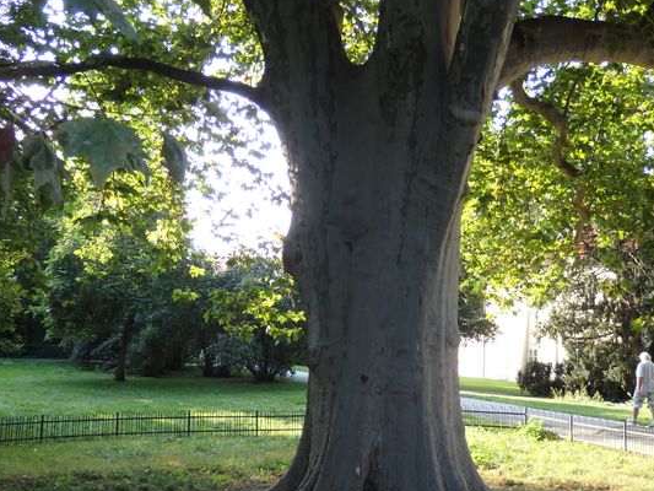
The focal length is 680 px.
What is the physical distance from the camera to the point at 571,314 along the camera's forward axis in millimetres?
31287

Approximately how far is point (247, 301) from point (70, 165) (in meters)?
3.81

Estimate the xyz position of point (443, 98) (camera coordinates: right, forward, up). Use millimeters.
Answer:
(1166, 6840, 1462)

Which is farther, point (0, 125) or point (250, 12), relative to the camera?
point (250, 12)

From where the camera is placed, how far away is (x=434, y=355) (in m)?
7.33

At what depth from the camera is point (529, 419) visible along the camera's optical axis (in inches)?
711

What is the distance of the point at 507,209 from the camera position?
1408 centimetres

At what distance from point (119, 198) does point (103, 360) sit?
27.7 metres

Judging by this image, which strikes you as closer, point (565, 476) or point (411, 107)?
point (411, 107)

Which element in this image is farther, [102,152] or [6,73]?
[6,73]

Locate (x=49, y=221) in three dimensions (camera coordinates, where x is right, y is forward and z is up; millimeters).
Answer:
(-5656, 13897, 483)

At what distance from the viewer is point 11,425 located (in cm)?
1593

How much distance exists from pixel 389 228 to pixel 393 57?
1760 millimetres

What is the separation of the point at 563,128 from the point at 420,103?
457 cm

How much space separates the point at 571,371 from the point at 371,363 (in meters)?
28.3

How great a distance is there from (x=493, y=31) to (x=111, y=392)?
26.9m

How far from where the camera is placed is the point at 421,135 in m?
6.89

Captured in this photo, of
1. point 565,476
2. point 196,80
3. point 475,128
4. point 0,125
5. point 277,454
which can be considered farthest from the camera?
point 277,454

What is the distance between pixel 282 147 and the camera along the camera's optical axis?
25.3 ft

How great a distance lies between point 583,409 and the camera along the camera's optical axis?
79.4 ft

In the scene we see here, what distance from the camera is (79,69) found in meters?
7.96

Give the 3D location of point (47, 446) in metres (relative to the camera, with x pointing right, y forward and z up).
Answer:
(-6.14, 14.77, -4.41)

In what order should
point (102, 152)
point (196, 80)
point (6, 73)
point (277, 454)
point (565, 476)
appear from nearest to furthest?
1. point (102, 152)
2. point (6, 73)
3. point (196, 80)
4. point (565, 476)
5. point (277, 454)
